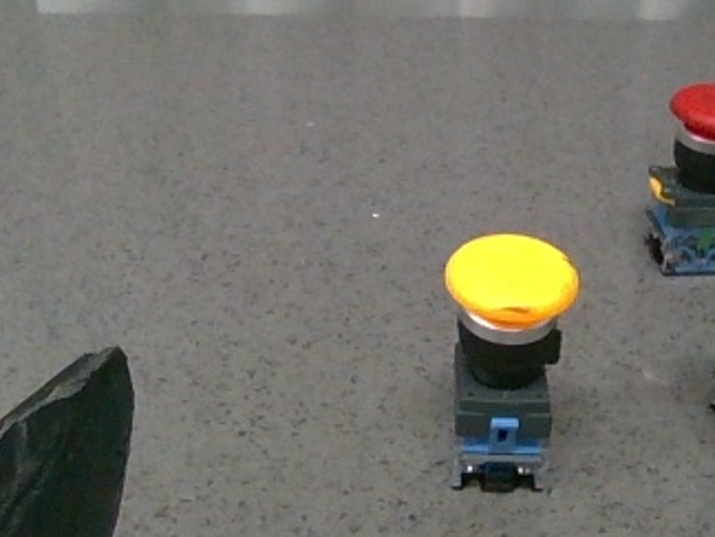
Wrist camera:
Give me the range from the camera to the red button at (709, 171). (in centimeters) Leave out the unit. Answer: 34.8
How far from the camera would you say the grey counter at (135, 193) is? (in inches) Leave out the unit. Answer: 17.4
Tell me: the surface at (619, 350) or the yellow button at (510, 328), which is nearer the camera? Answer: yellow button at (510, 328)
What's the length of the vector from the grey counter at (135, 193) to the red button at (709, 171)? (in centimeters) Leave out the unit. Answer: 26.9
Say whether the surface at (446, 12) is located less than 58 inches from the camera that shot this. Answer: Yes
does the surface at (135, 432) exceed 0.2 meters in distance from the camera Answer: Yes
